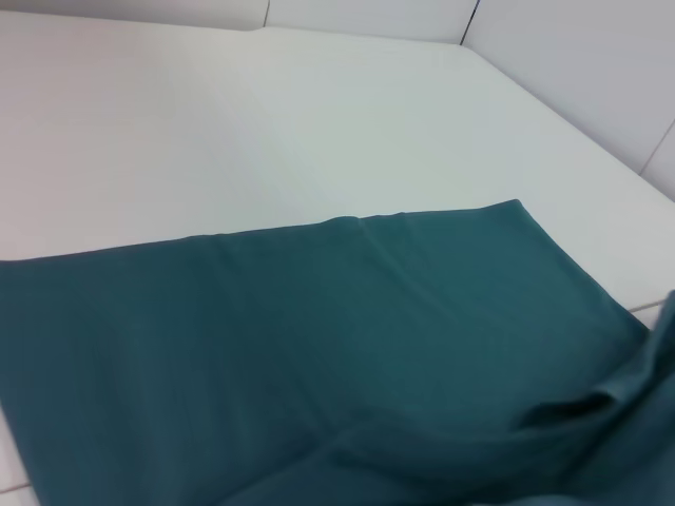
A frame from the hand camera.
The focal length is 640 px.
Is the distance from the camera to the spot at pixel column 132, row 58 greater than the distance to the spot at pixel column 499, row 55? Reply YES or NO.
NO
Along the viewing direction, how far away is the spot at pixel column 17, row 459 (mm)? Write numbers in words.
three hundred thirty-one millimetres
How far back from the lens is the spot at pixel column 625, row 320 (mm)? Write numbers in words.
five hundred eighty-four millimetres
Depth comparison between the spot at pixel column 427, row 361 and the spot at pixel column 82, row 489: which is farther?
the spot at pixel column 427, row 361
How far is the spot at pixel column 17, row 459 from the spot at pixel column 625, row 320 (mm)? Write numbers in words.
four hundred ninety-seven millimetres
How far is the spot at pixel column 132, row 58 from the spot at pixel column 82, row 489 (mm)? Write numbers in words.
five hundred twenty-two millimetres
